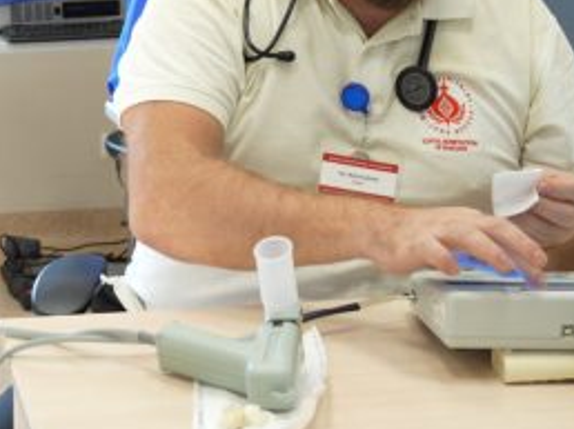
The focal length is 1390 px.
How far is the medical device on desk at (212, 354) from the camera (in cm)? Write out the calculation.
Opposite edges: (271, 236), (271, 412)
Physical size: about 16.7 cm
Size in the image = 412 - 236 = 176 px
Distance from the camera = focal length * physical size / size in the image = 1390 * 16.7 / 176 = 131.9 cm
